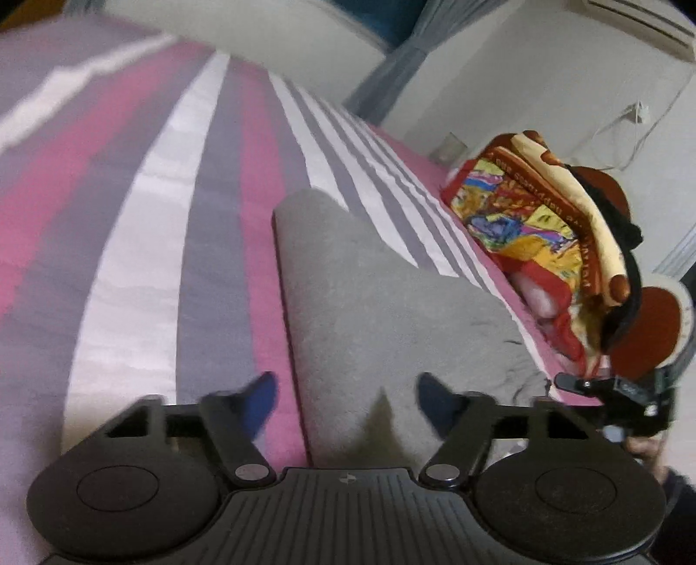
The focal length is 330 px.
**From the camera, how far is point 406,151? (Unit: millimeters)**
Roughly 1247 mm.

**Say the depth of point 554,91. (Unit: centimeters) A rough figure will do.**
That's 119 cm.

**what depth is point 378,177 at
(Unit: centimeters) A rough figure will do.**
Around 62 cm.

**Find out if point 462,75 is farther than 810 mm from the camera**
Yes.

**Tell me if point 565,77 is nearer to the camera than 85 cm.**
No.

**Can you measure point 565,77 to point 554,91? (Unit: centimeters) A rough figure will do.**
Best guess: 13 cm.

